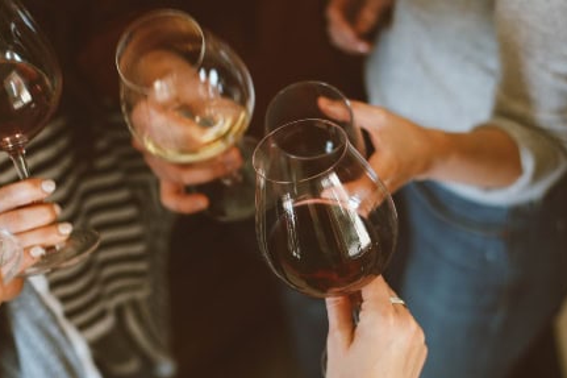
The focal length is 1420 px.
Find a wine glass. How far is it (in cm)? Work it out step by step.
Location: (187, 102)
Edge pixels: (145, 15), (245, 215)
Span in pixels = sqrt((245 - 145)^2 + (215 - 15)^2) = 224 px
True span ≈ 15.0 cm
Distance = focal length * true span / span in pixels = 1420 * 15.0 / 224 = 95.1 cm
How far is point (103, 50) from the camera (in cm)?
106.6
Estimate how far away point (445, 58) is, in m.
1.093
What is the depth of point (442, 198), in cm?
115.6
